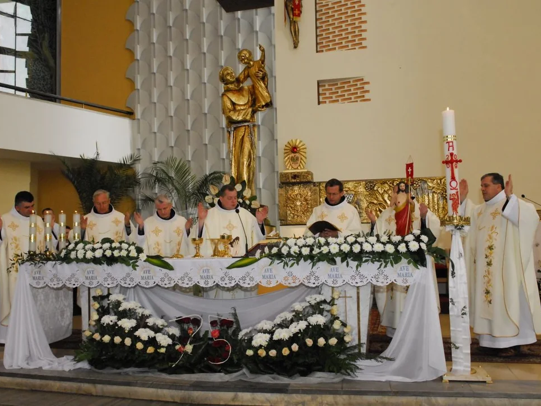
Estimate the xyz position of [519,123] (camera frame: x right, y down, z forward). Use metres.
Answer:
(3.84, -1.23, 8.95)

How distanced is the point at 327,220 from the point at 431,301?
2214 millimetres

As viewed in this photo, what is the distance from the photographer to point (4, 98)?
34.8 feet

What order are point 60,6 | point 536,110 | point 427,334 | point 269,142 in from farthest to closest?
point 60,6 → point 269,142 → point 536,110 → point 427,334

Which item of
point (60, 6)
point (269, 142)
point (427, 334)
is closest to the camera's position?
point (427, 334)

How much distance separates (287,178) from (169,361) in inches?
198

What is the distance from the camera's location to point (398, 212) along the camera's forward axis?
552 centimetres

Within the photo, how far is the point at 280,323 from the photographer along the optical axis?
4.92 meters

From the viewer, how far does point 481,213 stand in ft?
20.2

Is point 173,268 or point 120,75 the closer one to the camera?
point 173,268

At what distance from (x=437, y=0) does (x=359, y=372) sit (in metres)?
6.86

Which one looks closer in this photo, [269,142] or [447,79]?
[447,79]

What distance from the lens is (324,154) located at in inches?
384

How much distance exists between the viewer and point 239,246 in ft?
21.0

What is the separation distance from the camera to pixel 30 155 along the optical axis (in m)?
11.6

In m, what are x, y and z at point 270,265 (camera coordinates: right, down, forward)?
(0.00, 0.54, 4.98)

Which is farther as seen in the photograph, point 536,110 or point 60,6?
point 60,6

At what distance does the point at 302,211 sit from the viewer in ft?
31.3

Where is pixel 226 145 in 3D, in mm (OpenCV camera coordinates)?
(-935, -1224, 12352)

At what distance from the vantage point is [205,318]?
212 inches

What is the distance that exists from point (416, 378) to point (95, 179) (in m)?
8.41

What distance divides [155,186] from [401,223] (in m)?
8.22

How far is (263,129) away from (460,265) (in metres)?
7.61
